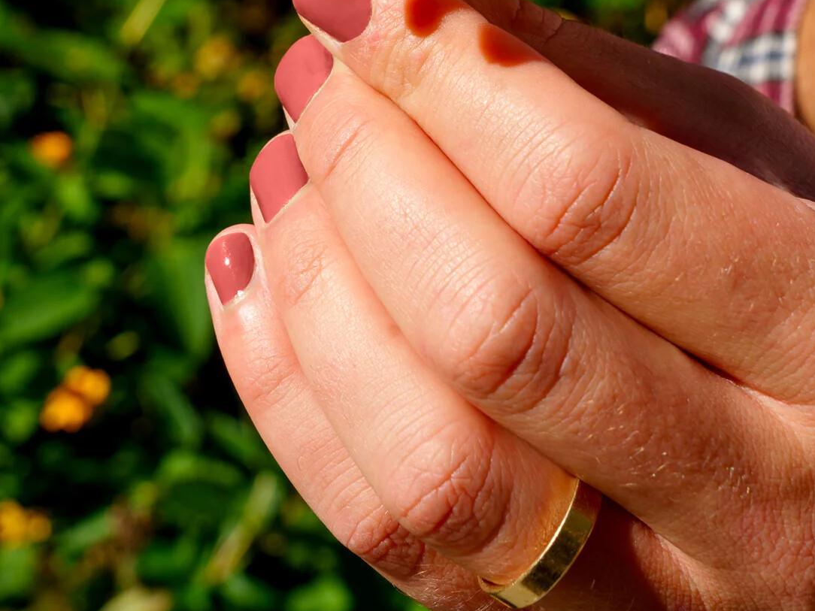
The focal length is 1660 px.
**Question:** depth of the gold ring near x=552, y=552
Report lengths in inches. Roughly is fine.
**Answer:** 8 inches

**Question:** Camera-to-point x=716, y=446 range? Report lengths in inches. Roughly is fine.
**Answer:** 8 inches

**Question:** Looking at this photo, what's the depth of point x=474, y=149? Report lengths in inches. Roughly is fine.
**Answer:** 8 inches

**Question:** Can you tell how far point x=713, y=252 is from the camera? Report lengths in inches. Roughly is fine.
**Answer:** 8 inches

